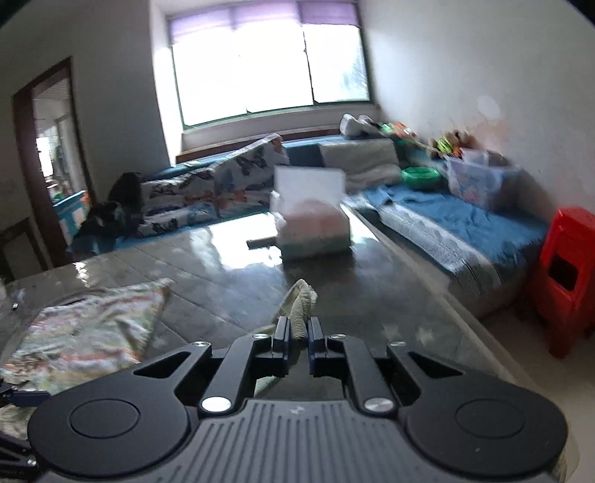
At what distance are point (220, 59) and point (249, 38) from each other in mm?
385

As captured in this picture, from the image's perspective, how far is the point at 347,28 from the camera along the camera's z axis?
7.453 feet

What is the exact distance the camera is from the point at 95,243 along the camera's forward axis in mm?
1326

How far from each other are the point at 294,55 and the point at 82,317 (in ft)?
9.93

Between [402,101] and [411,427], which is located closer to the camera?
[411,427]

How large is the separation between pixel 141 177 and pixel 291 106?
1.69 m

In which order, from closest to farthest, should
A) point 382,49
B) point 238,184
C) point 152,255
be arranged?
point 152,255, point 238,184, point 382,49

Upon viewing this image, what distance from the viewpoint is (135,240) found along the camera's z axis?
164.8 centimetres

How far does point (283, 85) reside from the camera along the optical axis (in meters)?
2.51

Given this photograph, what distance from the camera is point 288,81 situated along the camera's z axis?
2.50m

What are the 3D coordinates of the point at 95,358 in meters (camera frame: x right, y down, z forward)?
(-0.266, 0.133, 0.274)

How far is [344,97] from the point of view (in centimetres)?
265.0

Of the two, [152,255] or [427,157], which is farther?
[427,157]

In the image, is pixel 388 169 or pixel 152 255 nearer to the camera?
pixel 152 255

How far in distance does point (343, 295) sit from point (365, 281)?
1.58 inches

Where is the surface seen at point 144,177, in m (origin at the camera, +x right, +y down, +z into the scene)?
(-1.235, -0.651, 1.926)

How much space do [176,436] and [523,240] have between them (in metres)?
1.36

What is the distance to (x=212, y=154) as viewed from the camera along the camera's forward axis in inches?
89.21

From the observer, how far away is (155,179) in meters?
1.91

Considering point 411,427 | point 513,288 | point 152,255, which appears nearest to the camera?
point 411,427

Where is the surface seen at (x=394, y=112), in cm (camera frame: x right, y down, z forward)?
(96.9, -144.6, 236.8)

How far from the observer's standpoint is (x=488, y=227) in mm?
1089

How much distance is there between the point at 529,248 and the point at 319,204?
3.539 feet
